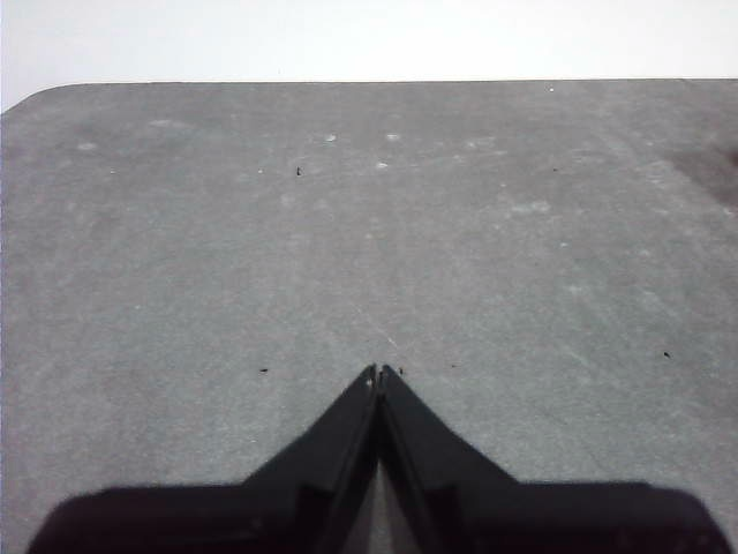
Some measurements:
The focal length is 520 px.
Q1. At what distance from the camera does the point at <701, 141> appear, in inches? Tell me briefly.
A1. From the lens, the point at <701, 141> is about 21.0 in away.

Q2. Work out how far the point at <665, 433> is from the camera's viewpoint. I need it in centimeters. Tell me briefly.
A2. Looking through the camera, the point at <665, 433> is about 24.5 cm away.

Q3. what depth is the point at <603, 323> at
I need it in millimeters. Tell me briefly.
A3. The camera is separated from the point at <603, 323> by 307 mm.

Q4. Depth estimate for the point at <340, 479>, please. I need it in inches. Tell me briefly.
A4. Along the camera's viewing axis, the point at <340, 479> is 3.2 in out.

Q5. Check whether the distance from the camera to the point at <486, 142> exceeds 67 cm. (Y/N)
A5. N

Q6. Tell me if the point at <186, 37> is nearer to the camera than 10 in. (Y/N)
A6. N

